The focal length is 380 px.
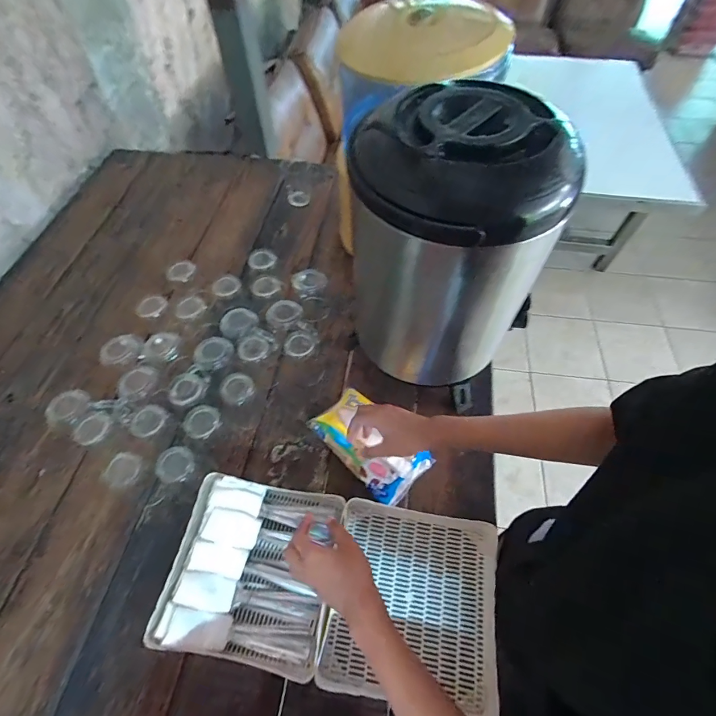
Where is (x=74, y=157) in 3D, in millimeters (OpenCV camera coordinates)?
(-754, -534, 1006)

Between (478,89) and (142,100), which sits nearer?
(478,89)

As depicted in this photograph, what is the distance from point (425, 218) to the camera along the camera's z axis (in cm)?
34.9

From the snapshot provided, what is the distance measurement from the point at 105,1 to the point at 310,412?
118.8 centimetres

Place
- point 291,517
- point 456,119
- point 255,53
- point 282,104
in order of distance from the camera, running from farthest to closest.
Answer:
point 282,104
point 255,53
point 291,517
point 456,119

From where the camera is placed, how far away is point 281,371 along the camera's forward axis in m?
0.712

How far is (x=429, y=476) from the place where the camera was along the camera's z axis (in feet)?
1.961

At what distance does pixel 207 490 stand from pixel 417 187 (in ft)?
1.590

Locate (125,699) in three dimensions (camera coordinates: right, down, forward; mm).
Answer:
(-291, 427, 472)

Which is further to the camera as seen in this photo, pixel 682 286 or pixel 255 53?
pixel 682 286

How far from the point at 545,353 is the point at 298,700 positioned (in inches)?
58.34

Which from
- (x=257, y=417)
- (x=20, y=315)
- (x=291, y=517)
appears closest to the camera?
(x=291, y=517)

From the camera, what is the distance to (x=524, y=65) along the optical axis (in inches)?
70.65

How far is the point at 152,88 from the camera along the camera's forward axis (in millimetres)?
1234

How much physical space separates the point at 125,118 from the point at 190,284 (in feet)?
2.374

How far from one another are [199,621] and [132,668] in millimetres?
122

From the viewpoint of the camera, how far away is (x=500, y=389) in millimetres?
1458

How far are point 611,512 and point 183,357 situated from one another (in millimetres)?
710

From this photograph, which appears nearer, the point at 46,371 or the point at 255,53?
the point at 46,371

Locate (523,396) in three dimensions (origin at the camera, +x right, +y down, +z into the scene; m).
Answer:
(0.639, 0.148, 1.458)

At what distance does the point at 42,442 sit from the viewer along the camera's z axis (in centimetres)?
63.9

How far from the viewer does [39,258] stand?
0.861 meters

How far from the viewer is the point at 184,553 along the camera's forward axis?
511mm
